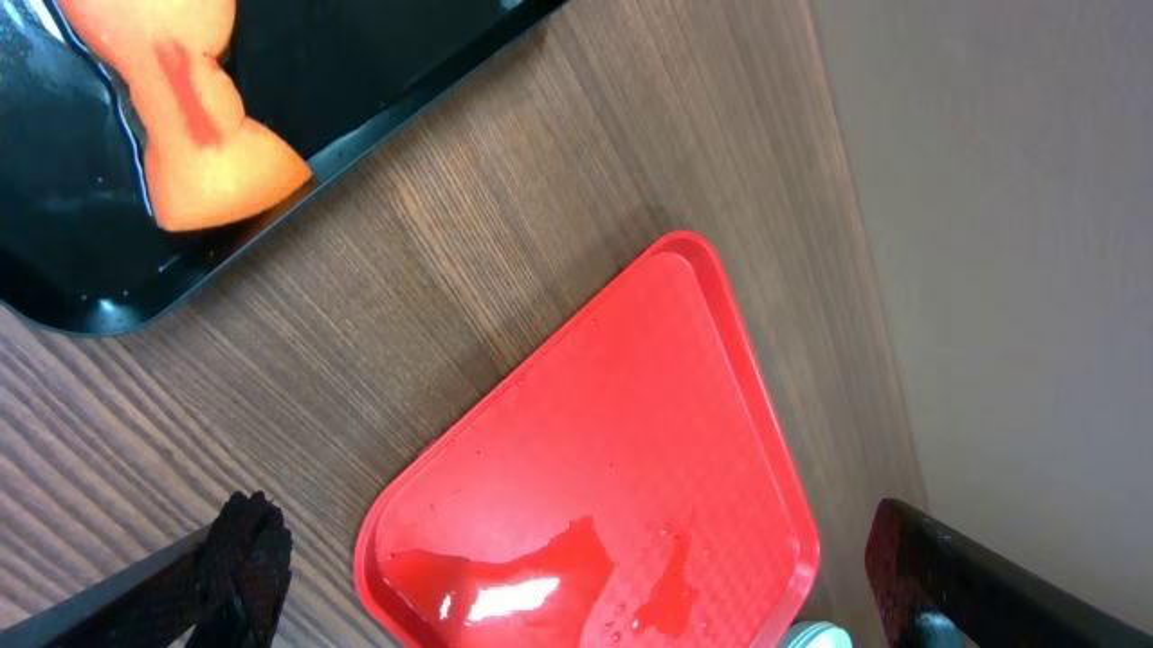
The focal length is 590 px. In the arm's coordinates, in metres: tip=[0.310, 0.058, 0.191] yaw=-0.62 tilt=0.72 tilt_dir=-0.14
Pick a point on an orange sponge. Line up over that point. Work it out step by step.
Orange sponge: pixel (226, 170)
Going straight down, the gripper lands at: (286, 345)
Gap right in the picture ≈ -0.023 m
Gap up in the picture ≈ 0.071 m
Picture right, in the arm's axes = (cos(yaw), sin(yaw)) = (cos(-0.62), sin(-0.62)) = (0.814, -0.581)
Picture up, in the arm's axes = (-sin(yaw), cos(yaw)) = (0.581, 0.814)
Move = gap right × picture right + gap up × picture up = -0.023 × (0.814, -0.581) + 0.071 × (0.581, 0.814) = (0.023, 0.071) m
New position = tip + move = (0.310, 0.058) + (0.023, 0.071) = (0.333, 0.129) m
Length of the move = √(0.023² + 0.071²) = 0.075 m
Lined up before moving (within 0.02 m)? 0.075 ≥ 0.02, so no
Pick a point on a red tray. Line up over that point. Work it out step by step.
Red tray: pixel (595, 522)
Going straight down, the gripper lands at: (286, 345)
Gap right in the picture ≈ 0.180 m
Gap up in the picture ≈ -0.138 m
Picture right, in the arm's axes = (cos(yaw), sin(yaw)) = (cos(-0.62), sin(-0.62)) = (0.814, -0.581)
Picture up, in the arm's axes = (-sin(yaw), cos(yaw)) = (0.581, 0.814)
Move = gap right × picture right + gap up × picture up = 0.180 × (0.814, -0.581) + (-0.138) × (0.581, 0.814) = (0.066, -0.217) m
New position = tip + move = (0.310, 0.058) + (0.066, -0.217) = (0.376, -0.159) m
Length of the move = √(0.066² + (-0.217)²) = 0.227 m
Lined up before moving (within 0.02 m)? 0.227 ≥ 0.02, so no
